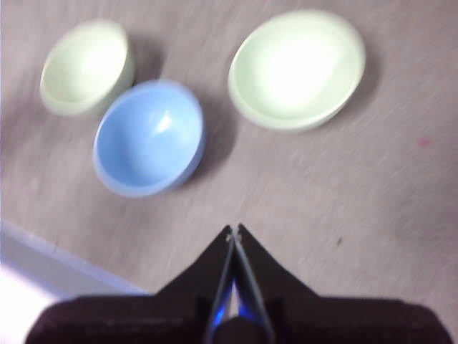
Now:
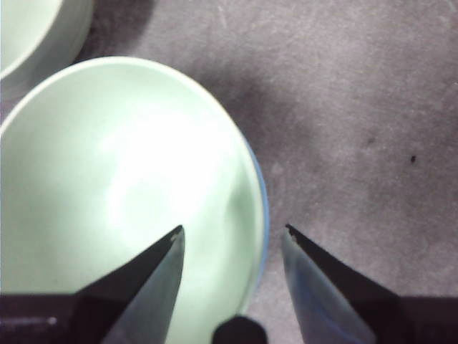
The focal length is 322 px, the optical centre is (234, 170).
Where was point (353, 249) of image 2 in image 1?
[252, 155]
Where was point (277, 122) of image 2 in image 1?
[216, 107]
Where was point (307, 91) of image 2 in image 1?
[228, 92]
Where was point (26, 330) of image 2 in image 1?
on the gripper
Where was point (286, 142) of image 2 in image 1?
[220, 115]
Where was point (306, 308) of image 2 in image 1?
on the gripper
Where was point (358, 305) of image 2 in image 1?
on the gripper
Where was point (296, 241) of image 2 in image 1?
on the gripper
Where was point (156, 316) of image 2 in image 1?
on the gripper
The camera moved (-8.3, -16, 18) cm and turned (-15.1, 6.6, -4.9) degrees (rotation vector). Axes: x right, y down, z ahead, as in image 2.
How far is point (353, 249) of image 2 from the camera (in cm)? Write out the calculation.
Same point in image 1: (252, 155)
Lens distortion: small
Without the rotation = (252, 155) rotated by (15.1, -6.6, 4.9) degrees = (220, 67)
Disparity in y = 67 - 249 = -182 px
Pixels from centre = 67 - 170 = -103 px
Depth = (focal length · move down - pixels from centre · move ahead) / disparity = (322 · (-16) - (-103) · 18) / (-182) = (-5152 - (-1854)) / (-182) = -3298 / (-182) = 18.1 cm
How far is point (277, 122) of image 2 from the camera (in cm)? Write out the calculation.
Same point in image 1: (216, 107)
Lens distortion: small
Without the rotation = (216, 107) rotated by (15.1, -6.6, 4.9) degrees = (185, 7)
Disparity in y = 7 - 122 = -115 px
Pixels from centre = 7 - 170 = -163 px
Depth = (focal length · move down - pixels from centre · move ahead) / disparity = (322 · (-16) - (-163) · 18) / (-115) = (-5152 - (-2934)) / (-115) = -2218 / (-115) = 19.3 cm
